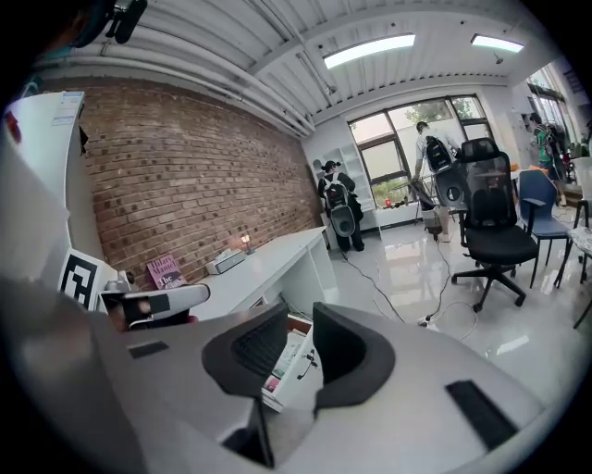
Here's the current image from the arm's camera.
| the surface at <384, 254>/the surface at <374, 193> closer to camera | surface at <384, 254> |
| the surface at <311, 294>/the surface at <338, 119> closer to camera | surface at <311, 294> |
| the surface at <240, 218>/the surface at <249, 119> closer to camera | surface at <240, 218> |
| the surface at <284, 232> z-depth (centimeters) | 183 |
| line length the surface at <311, 294> to the surface at <338, 119> (centimeters) | 346 |
| Euclidean distance the surface at <284, 232> to the surface at <384, 254> (centimeters) | 145 |
| spatial distance the surface at <240, 218> to the surface at <374, 193> (centimeters) | 298 |
